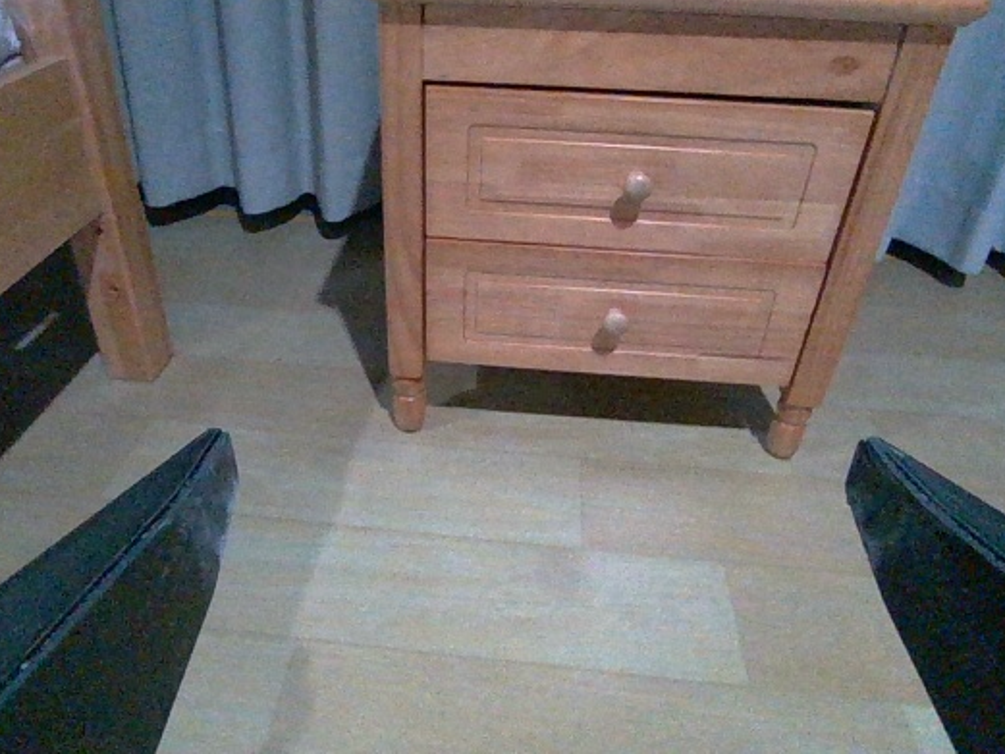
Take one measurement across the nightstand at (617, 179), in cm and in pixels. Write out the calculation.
True size ≈ 43.0 cm
Opposite edges: (383, 163), (894, 200)
Apparent size = √((894 − 383)² + (200 − 163)²) = 512 px
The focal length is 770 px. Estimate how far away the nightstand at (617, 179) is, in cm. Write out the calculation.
Depth = focal length × true size ÷ apparent size = 770 × 43.0 ÷ 512 = 64.7 cm
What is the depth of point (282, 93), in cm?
111.6
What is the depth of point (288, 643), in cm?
62.5
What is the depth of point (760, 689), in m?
0.596
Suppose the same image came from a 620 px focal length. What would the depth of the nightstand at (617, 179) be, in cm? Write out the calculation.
Depth = focal length × true size ÷ apparent size = 620 × 43.0 ÷ 512 = 52.1 cm
